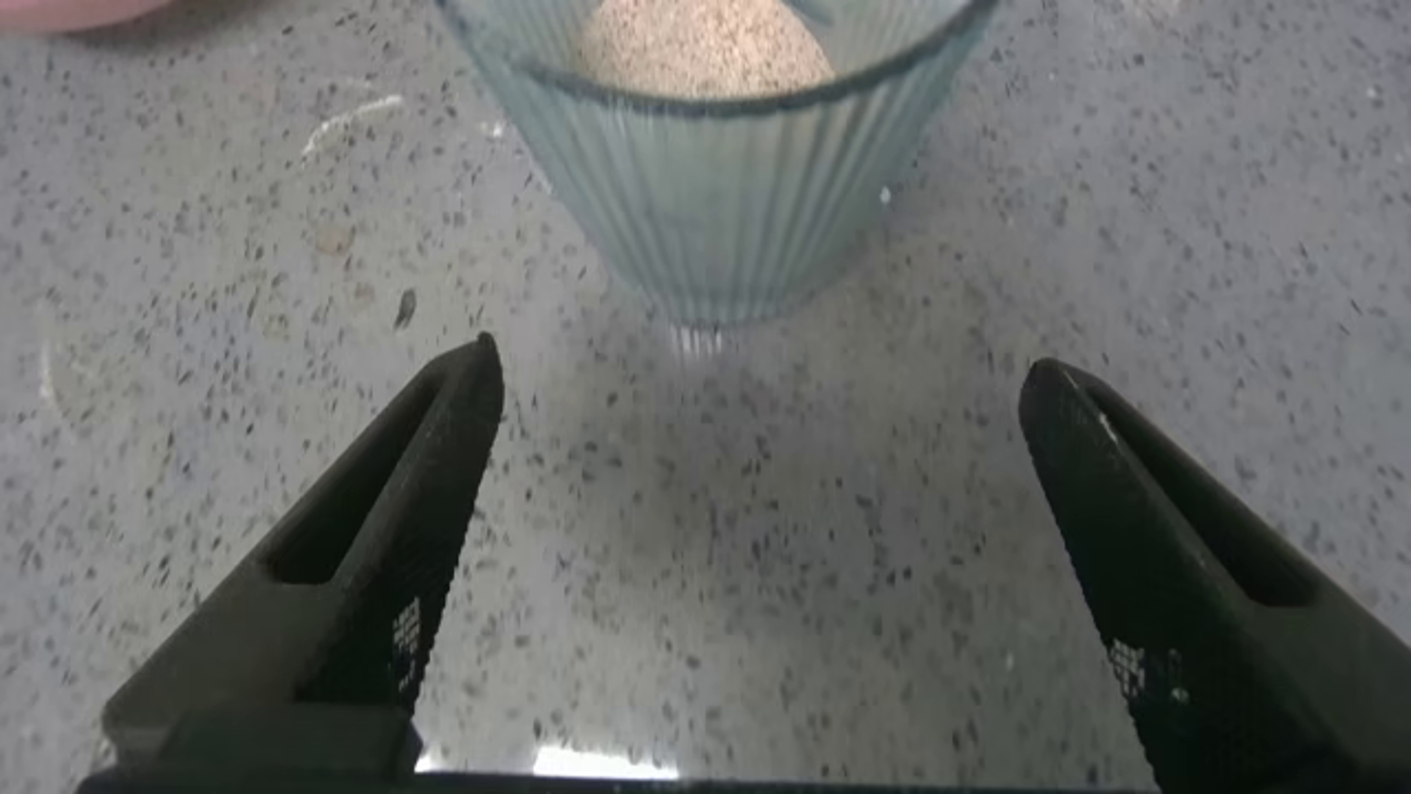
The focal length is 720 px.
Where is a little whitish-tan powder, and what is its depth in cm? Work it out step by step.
Pixel: (669, 47)
Edges: (580, 49), (821, 49)
Span in pixels = 821 - 580 = 241 px
Physical span ≈ 6.7 cm
Distance from the camera = focal length × physical span / span in pixels = 720 × 6.7 / 241 = 20.0 cm
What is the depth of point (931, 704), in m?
0.168
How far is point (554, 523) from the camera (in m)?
0.179
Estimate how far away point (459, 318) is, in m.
0.190
